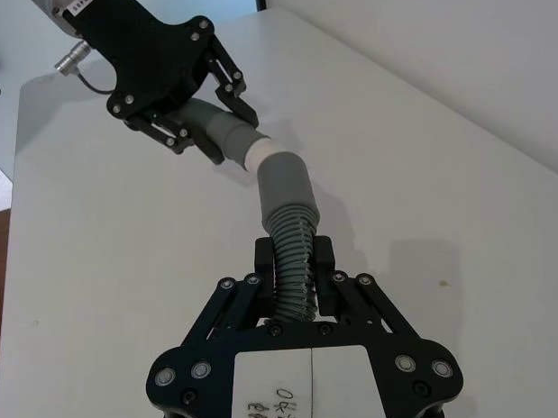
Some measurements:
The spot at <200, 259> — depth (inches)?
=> 12.8 inches.
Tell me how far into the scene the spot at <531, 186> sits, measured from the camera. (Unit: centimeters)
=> 29.6 centimeters.
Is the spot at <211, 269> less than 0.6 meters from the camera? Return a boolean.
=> True
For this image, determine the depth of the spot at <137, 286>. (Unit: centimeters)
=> 32.2 centimeters.
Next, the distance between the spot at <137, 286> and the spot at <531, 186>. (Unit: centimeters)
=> 35.5 centimeters.
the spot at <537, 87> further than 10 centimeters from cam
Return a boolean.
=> True
